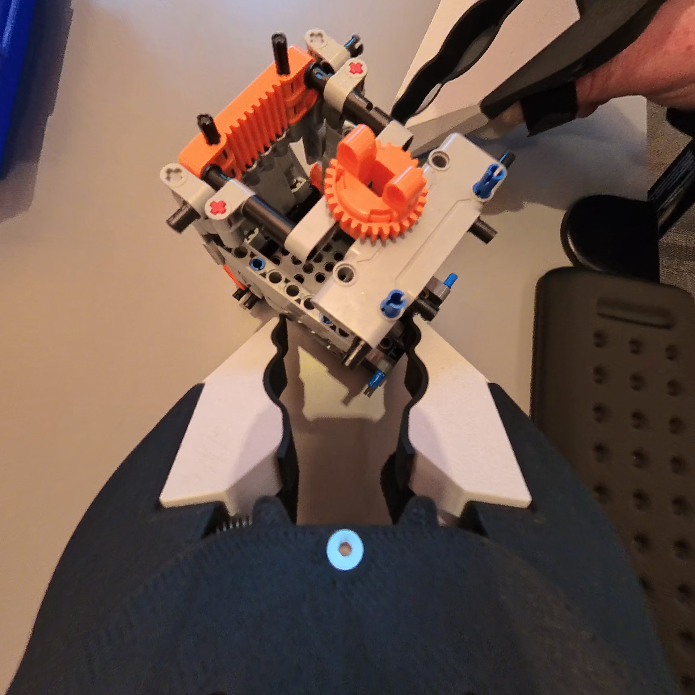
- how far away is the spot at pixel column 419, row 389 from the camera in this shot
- 9.5 cm.
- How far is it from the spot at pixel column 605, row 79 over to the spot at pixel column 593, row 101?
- 1.3 cm.
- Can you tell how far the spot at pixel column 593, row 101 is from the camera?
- 14.4 cm.
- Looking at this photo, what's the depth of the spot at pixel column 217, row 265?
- 17.8 cm.
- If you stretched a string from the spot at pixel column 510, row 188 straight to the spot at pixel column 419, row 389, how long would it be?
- 18.8 cm.
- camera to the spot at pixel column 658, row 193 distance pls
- 22.5 cm.
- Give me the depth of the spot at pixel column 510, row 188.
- 20.3 cm.
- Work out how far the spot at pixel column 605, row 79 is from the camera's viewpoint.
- 13.2 cm.
